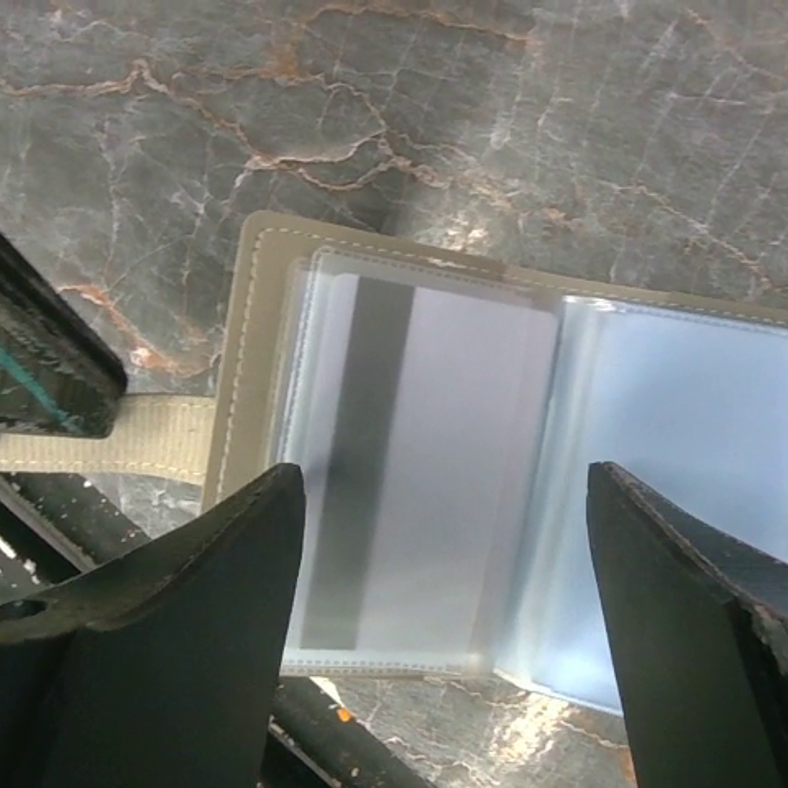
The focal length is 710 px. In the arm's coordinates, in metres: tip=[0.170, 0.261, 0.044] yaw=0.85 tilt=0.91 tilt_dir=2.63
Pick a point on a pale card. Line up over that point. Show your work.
Pale card: pixel (432, 444)
Where the gripper would land: (465, 469)
Error right in the image ≈ -0.007 m
Error up in the image ≈ 0.006 m
Image right, in the arm's axes = (cos(yaw), sin(yaw)) = (cos(0.85), sin(0.85)) = (0.660, 0.751)
Image up, in the arm's axes = (-sin(yaw), cos(yaw)) = (-0.751, 0.660)
Move = error right · image right + error up · image up = -0.007 · (0.660, 0.751) + 0.006 · (-0.751, 0.660) = (-0.009, -0.001) m
Target = tip + move = (0.170, 0.261) + (-0.009, -0.001) = (0.161, 0.260) m
Distance to move = √((-0.009)² + (-0.001)²) = 0.009 m
Already lined up (within 0.02 m)? 0.009 < 0.02, so yes
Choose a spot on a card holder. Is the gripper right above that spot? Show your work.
Card holder: pixel (719, 444)
Where the gripper would land: (465, 469)
Error right in the image ≈ 0.057 m
Error up in the image ≈ 0.006 m
Image right, in the arm's axes = (cos(yaw), sin(yaw)) = (cos(0.85), sin(0.85)) = (0.660, 0.751)
Image up, in the arm's axes = (-sin(yaw), cos(yaw)) = (-0.751, 0.660)
Move = error right · image right + error up · image up = 0.057 · (0.660, 0.751) + 0.006 · (-0.751, 0.660) = (0.033, 0.047) m
Target = tip + move = (0.170, 0.261) + (0.033, 0.047) = (0.203, 0.308) m
Distance to move = √(0.033² + 0.047²) = 0.057 m
Lined up (within 0.02 m)? 0.057 ≥ 0.02, so no
